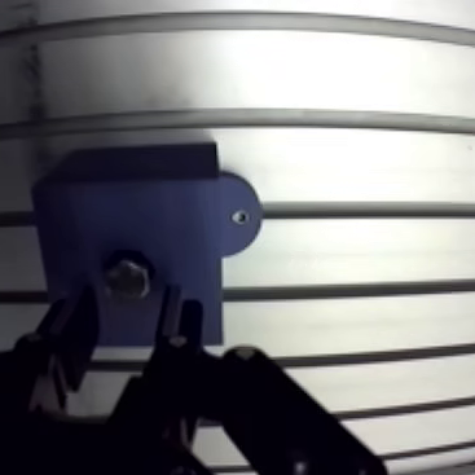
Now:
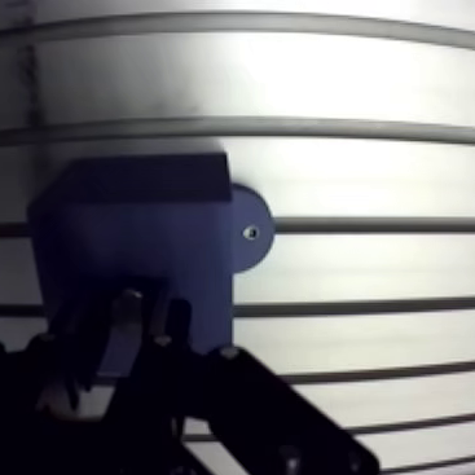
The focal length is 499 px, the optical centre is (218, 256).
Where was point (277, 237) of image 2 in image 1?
[265, 222]
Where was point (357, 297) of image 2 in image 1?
[344, 280]
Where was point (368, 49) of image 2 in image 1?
[347, 44]
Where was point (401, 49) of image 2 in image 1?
[379, 44]
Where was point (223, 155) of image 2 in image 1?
[213, 145]
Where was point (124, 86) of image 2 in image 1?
[121, 81]
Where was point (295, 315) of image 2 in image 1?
[285, 298]
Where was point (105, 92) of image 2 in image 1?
[103, 87]
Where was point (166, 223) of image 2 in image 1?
[159, 201]
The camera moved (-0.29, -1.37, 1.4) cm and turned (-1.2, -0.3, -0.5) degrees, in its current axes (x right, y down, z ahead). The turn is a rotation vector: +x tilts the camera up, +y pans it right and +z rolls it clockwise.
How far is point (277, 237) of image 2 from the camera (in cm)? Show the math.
In image 1: (265, 222)
Lens distortion: small
Corrected for the turn = (265, 222) rotated by (1.2, 0.3, 0.5) degrees = (268, 212)
Shift in y = 212 - 237 = -25 px
Pixels from centre = 212 - 256 = -44 px
Depth = (focal length * move down - pixels from centre * move ahead) / shift = (499 * (-1.37) - (-44) * 1.4) / (-25) = (-683.63 - (-61.6)) / (-25) = -622.03 / (-25) = 24.9 cm
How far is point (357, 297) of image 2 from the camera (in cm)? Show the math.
In image 1: (344, 280)
Lens distortion: small
Corrected for the turn = (344, 280) rotated by (1.2, 0.3, 0.5) degrees = (347, 271)
Shift in y = 271 - 297 = -26 px
Pixels from centre = 271 - 256 = 15 px
Depth = (focal length * move down - pixels from centre * move ahead) / shift = (499 * (-1.37) - 15 * 1.4) / (-26) = (-683.63 - 21) / (-26) = -704.63 / (-26) = 27.1 cm
